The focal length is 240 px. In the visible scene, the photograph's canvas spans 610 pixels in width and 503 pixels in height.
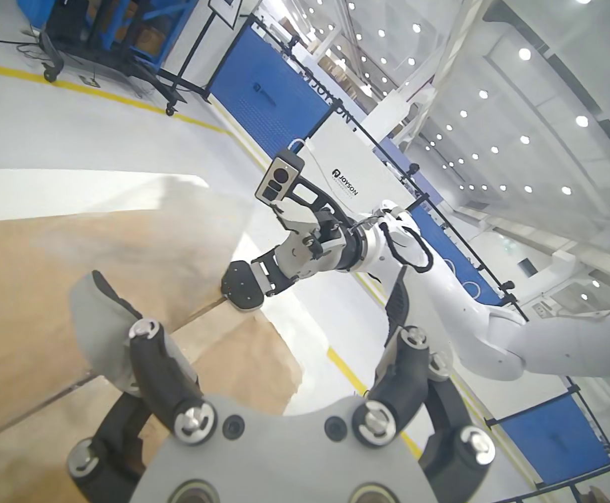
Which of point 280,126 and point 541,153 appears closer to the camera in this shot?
point 280,126

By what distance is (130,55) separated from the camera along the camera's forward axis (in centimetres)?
184.9

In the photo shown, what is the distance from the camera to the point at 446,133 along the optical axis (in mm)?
5618

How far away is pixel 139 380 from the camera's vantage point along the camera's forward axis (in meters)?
0.064

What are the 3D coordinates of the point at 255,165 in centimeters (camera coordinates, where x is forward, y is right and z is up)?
(291.0, -60.4, 105.1)

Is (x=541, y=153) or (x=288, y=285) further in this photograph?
(x=541, y=153)

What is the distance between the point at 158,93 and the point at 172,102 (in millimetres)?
325

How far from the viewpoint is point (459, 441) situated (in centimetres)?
6.4

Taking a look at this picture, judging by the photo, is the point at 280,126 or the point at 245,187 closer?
the point at 245,187

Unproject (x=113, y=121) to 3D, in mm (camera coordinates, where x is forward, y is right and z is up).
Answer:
(1507, -1312, 903)

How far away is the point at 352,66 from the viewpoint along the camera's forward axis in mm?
5355

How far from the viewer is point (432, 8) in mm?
3675

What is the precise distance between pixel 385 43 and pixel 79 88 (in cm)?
573.7

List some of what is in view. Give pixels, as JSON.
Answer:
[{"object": "box", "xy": [56, 261]}]

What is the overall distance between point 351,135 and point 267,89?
117.6 centimetres

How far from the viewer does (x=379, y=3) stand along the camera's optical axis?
4.257 metres

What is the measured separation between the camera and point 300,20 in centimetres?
448.6

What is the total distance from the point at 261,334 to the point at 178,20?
324.9 cm
